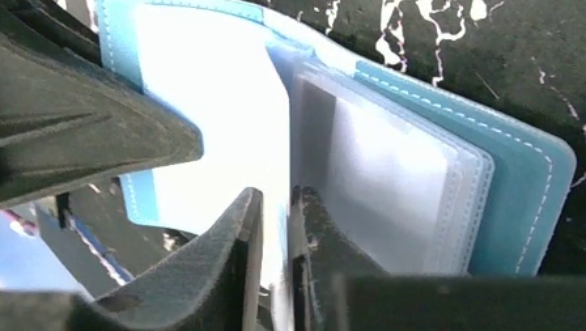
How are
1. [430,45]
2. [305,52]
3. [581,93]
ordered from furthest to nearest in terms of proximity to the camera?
[305,52], [430,45], [581,93]

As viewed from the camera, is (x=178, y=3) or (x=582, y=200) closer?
(x=582, y=200)

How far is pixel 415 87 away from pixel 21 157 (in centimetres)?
13.3

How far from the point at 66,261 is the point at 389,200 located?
336 millimetres

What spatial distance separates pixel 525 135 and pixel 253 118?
0.089 m

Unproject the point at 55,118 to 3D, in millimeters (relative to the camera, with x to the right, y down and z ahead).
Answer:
(-76, -15, 183)

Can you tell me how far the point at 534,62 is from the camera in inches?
4.68

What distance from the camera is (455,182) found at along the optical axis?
0.439 feet

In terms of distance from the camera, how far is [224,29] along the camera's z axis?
0.569 feet

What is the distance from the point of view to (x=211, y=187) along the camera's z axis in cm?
21.0

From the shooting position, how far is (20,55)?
0.167m

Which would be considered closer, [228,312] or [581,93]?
[228,312]

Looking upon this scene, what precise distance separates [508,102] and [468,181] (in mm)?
20

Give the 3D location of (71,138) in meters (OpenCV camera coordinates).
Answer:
(-0.073, -0.009, 0.189)

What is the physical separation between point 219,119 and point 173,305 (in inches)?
4.88

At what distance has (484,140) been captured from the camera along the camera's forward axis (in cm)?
13.1

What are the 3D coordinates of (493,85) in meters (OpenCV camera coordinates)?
(0.046, -0.018, 0.128)

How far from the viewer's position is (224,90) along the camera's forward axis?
0.605 ft

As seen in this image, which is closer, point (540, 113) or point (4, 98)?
point (540, 113)

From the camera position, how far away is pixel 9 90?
0.175 metres

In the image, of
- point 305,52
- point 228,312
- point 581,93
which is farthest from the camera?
point 305,52

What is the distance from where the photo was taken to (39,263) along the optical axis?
480mm

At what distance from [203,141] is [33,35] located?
2.48 inches
